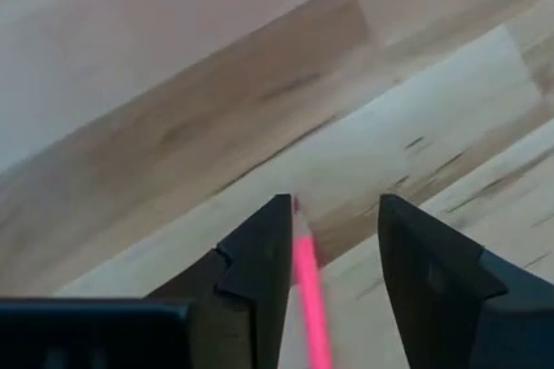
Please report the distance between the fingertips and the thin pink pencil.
2.1 inches
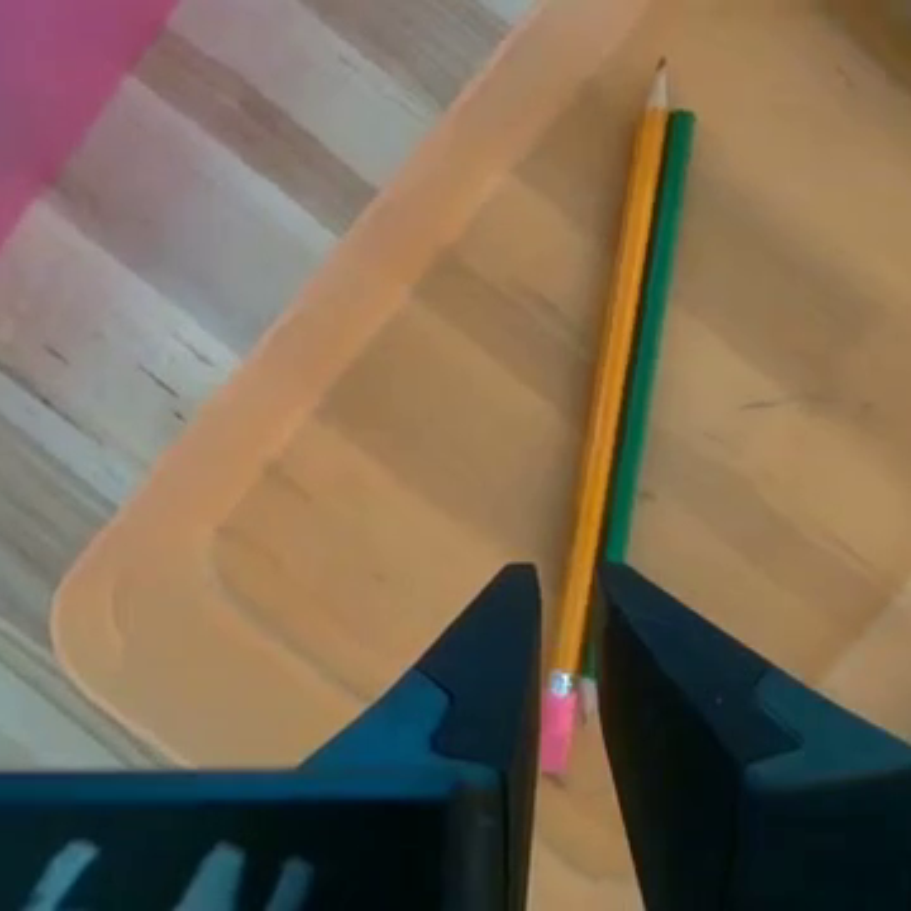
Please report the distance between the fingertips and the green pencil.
6.5 inches
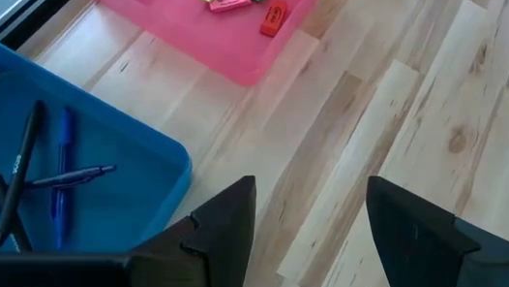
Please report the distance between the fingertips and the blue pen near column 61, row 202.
11.5 inches
